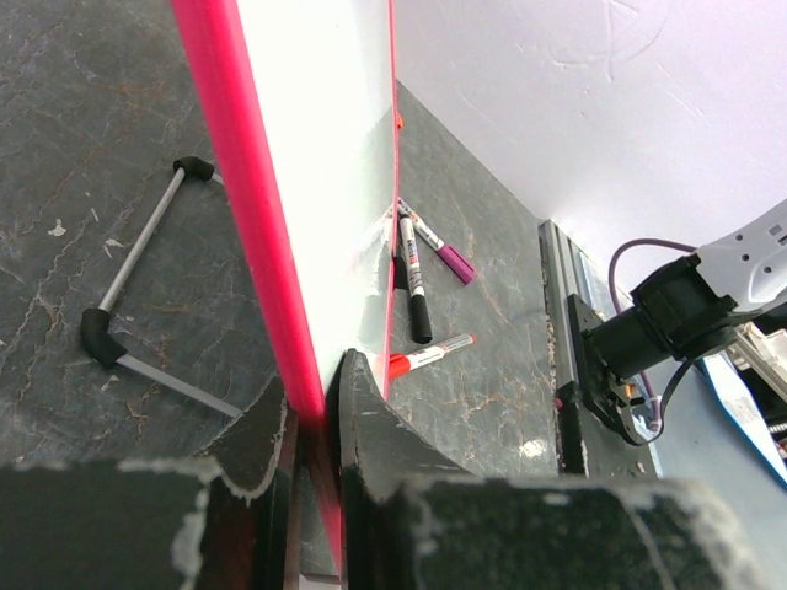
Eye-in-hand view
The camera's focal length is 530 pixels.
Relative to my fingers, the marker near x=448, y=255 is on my right.
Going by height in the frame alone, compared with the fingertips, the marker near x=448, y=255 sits higher.
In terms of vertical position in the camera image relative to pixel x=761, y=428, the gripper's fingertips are further up.
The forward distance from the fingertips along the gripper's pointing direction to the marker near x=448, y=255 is 10.0 inches.
